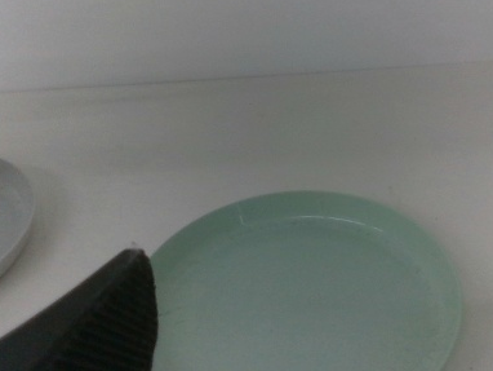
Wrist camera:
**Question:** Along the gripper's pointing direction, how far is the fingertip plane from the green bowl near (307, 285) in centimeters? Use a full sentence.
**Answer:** The fingertips would come level with the green bowl after a forward move of 21 cm.

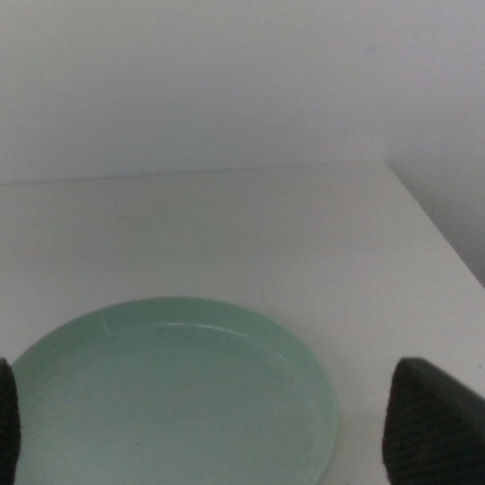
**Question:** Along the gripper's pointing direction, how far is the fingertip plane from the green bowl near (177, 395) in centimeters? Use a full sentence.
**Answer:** The fingertips would come level with the green bowl after a forward move of 21 cm.

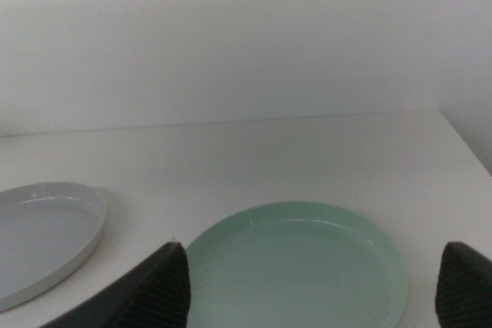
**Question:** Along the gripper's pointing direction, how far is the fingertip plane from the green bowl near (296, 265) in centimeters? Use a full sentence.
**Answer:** The fingertips would come level with the green bowl after a forward move of 21 cm.

